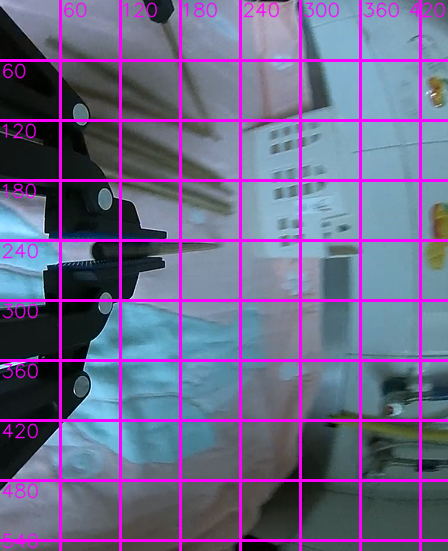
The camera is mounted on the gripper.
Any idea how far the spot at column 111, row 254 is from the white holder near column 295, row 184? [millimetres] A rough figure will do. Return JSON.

{"value_mm": 279}

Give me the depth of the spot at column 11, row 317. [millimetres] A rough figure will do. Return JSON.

{"value_mm": 47}

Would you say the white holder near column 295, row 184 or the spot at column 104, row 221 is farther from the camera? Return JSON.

{"value": "white holder near column 295, row 184"}

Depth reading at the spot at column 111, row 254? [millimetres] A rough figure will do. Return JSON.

{"value_mm": 95}

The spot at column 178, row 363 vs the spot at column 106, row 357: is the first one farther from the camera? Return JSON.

{"value": true}

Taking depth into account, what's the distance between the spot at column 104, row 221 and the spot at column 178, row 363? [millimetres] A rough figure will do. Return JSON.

{"value_mm": 222}

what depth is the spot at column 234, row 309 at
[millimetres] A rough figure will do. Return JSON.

{"value_mm": 352}

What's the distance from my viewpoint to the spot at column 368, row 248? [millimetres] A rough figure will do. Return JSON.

{"value_mm": 382}

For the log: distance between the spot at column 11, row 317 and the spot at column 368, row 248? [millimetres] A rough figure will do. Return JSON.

{"value_mm": 437}

